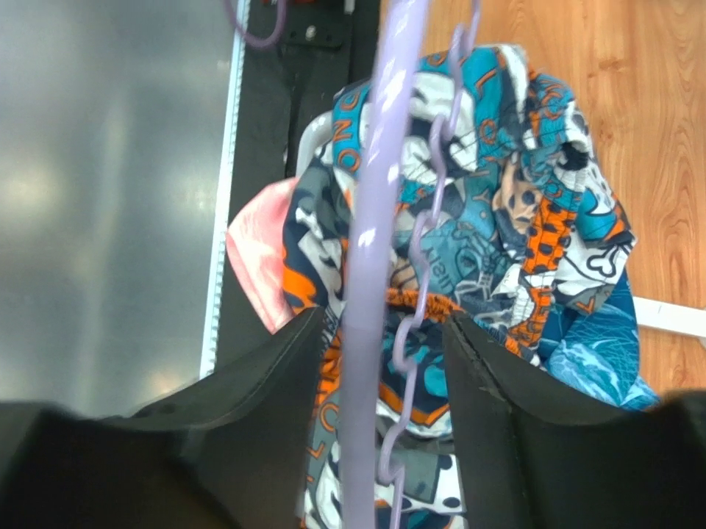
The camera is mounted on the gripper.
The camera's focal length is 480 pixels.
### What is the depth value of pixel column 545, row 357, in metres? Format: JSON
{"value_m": 0.383}

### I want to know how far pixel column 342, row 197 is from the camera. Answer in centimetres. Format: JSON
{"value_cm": 38.9}

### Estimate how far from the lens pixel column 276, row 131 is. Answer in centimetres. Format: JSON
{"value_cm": 51.5}

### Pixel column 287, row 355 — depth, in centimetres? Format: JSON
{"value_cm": 10.4}

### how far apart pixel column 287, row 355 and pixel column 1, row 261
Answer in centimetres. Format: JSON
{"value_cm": 51.1}

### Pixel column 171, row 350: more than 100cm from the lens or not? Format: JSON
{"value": false}

